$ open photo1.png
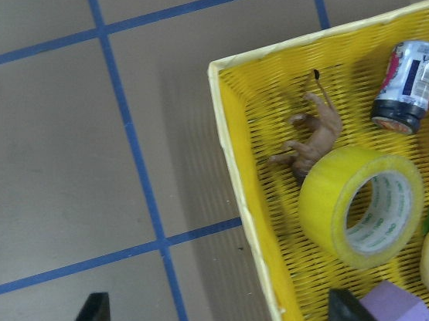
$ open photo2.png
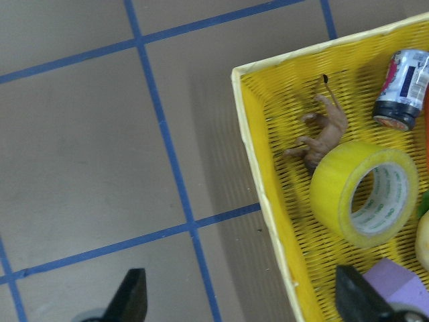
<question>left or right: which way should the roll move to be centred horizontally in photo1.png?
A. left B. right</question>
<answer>A</answer>
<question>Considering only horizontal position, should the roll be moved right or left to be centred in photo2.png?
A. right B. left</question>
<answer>B</answer>
